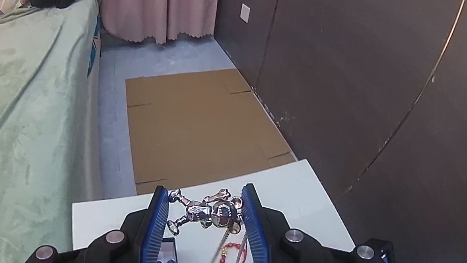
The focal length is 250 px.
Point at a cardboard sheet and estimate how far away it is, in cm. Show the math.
Pixel: (197, 126)
Edge pixels: (130, 137), (267, 115)
Size in pixels = sqrt((267 - 130)^2 + (137 - 115)^2) = 139 px
Real size: about 67.2 cm
Distance from the camera = focal length * real size / size in pixels = 250 * 67.2 / 139 = 120.9 cm
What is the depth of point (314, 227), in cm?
35.8
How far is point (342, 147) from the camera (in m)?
0.76
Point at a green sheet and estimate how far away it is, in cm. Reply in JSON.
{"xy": [9, 132], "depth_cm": 43.2}
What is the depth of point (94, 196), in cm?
59.1
